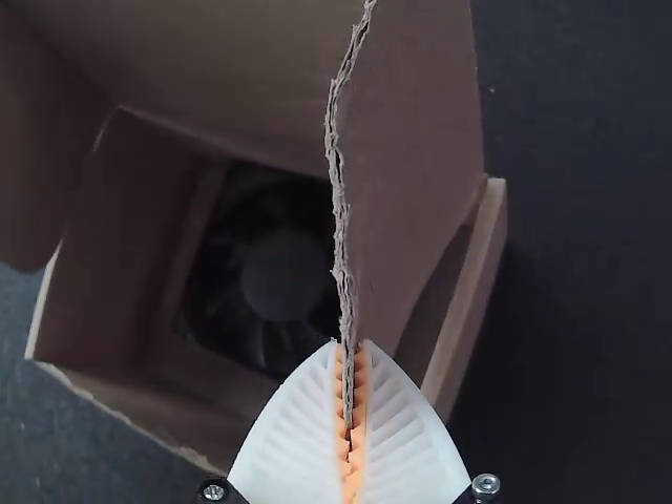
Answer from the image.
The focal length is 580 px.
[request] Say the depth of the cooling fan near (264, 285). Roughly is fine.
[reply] ~263 mm
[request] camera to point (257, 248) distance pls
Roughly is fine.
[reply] ~268 mm
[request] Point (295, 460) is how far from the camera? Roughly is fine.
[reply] ~111 mm
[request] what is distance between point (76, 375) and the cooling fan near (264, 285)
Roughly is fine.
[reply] ~99 mm
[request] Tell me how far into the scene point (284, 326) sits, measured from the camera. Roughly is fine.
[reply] ~257 mm
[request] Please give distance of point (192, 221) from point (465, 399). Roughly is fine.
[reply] ~171 mm
